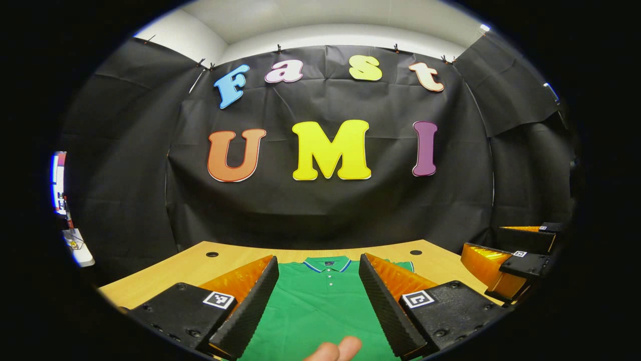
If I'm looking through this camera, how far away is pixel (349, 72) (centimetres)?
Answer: About 65.7 centimetres.
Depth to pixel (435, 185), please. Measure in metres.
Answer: That's 0.638 metres.
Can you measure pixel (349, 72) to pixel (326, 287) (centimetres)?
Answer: That's roughly 105.2 centimetres.
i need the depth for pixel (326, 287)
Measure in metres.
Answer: Close to 0.355 metres.
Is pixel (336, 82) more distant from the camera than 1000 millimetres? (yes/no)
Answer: no
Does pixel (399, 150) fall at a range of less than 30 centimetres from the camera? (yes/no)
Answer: no
